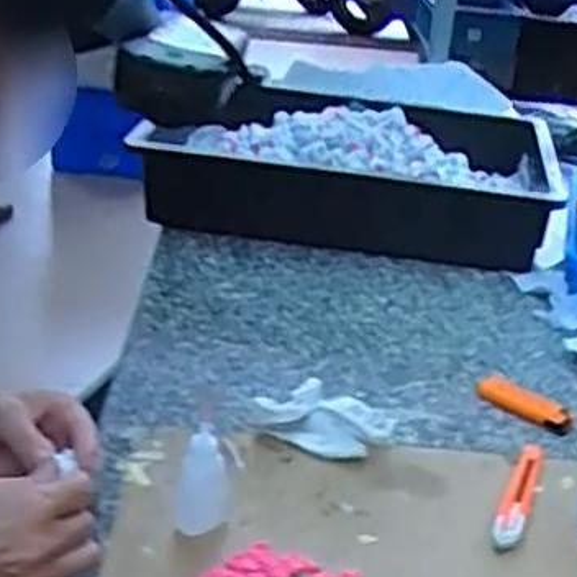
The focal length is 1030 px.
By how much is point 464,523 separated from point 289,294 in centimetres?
38.1

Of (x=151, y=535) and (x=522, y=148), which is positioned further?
(x=522, y=148)

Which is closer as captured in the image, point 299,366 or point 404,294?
point 299,366

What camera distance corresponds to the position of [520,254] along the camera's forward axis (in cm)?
107.2

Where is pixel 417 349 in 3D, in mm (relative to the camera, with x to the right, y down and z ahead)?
(114, 54, 900)

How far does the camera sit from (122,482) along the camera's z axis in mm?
681

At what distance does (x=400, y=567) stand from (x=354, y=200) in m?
0.55

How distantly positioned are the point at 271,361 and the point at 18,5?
40.5cm

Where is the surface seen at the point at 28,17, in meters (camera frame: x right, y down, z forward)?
(-0.134, -0.140, 0.548)

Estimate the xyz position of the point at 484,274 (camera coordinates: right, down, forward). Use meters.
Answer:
(0.205, -0.015, 1.067)

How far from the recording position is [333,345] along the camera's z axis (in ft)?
2.94

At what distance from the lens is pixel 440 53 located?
5.876ft

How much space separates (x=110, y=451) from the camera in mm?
741

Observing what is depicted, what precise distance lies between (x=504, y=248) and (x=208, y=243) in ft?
1.02

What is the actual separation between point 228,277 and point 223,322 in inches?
3.89

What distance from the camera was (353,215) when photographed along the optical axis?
1103 millimetres

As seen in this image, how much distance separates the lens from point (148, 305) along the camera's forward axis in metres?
0.95

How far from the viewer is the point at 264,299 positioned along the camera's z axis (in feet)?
3.16

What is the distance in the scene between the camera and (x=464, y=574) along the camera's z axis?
1.997ft

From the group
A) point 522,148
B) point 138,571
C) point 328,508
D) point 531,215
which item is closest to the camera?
point 138,571

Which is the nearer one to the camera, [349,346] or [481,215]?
[349,346]

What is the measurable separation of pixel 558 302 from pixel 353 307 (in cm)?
19.7

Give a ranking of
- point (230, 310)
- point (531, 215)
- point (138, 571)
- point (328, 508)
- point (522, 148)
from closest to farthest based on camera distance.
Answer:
point (138, 571), point (328, 508), point (230, 310), point (531, 215), point (522, 148)
